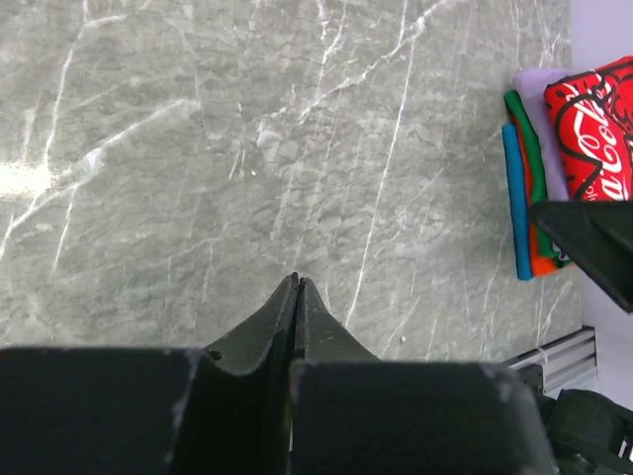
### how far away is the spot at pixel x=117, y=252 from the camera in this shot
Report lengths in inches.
11

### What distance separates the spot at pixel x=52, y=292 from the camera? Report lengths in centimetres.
26

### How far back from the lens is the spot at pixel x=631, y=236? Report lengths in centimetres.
21

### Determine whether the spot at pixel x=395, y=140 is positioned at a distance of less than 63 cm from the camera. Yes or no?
Yes.

